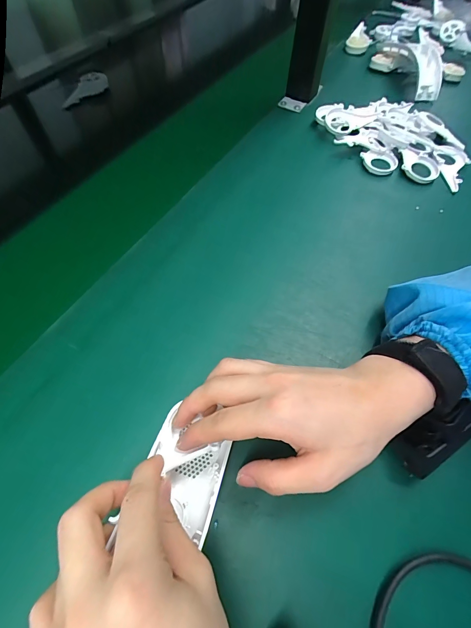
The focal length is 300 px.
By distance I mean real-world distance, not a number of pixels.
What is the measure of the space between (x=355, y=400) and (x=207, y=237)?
0.243 m

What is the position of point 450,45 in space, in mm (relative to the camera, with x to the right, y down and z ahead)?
(461, -575, 640)

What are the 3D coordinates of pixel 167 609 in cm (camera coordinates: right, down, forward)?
(-2.8, 12.2, 12.4)

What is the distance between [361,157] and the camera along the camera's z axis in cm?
42.0

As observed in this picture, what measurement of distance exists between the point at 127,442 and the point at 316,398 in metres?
0.164

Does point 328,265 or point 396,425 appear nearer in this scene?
point 396,425

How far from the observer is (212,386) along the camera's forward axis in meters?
0.200

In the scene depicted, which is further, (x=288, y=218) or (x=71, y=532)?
(x=288, y=218)

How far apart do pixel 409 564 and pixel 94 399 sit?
265 millimetres

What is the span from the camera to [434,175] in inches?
16.34

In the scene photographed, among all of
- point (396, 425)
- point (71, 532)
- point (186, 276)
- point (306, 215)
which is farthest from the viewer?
point (306, 215)

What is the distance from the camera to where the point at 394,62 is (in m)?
0.551

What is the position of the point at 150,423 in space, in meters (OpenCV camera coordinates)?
(-0.073, 0.094, 0.257)

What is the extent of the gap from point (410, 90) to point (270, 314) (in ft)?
1.829

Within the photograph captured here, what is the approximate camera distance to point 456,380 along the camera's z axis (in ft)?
0.662

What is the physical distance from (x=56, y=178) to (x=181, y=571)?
4.677 ft

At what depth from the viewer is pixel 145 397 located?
0.873 ft

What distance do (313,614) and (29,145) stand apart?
143.2cm

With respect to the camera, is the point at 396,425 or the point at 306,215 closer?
the point at 396,425

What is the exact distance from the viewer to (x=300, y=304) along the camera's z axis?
0.306 m

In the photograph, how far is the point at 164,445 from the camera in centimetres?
20.9

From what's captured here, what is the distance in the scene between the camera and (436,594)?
0.195 m

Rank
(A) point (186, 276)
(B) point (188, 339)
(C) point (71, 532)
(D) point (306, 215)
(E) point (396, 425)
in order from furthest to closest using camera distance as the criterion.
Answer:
1. (D) point (306, 215)
2. (A) point (186, 276)
3. (B) point (188, 339)
4. (E) point (396, 425)
5. (C) point (71, 532)
